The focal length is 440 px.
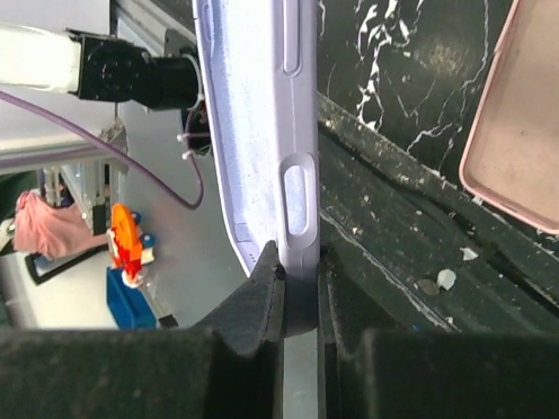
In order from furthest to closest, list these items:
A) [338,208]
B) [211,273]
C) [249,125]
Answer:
[211,273]
[338,208]
[249,125]

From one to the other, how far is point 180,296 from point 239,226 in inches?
24.41

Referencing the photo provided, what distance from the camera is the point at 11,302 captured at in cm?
246.9

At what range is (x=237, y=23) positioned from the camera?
0.136 m

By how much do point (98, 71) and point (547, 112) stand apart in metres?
0.397

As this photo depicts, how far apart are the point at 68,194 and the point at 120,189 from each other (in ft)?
1.649

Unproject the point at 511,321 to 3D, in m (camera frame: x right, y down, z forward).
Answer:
(0.151, 0.073, 0.280)

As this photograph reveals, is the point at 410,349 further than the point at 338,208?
No

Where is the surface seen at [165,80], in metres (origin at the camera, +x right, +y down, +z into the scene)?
(-0.126, -0.143, 0.491)

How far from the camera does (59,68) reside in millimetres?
426

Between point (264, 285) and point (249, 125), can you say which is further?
point (249, 125)

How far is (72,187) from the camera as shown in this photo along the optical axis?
45.39 inches

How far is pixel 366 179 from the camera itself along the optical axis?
360mm

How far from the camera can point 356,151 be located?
0.365 meters

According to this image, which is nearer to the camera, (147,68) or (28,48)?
(28,48)

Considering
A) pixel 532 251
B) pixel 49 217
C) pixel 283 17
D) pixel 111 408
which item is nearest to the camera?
pixel 111 408

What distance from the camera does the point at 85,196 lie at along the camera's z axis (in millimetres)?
1057

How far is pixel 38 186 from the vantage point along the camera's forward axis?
1409mm

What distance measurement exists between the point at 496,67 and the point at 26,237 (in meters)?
1.412

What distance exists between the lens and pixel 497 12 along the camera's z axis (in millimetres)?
240

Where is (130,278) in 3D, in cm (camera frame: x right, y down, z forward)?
(-28.1, 13.0, 85.8)

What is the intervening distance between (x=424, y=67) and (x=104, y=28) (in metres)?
0.637

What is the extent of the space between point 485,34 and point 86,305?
2669 mm
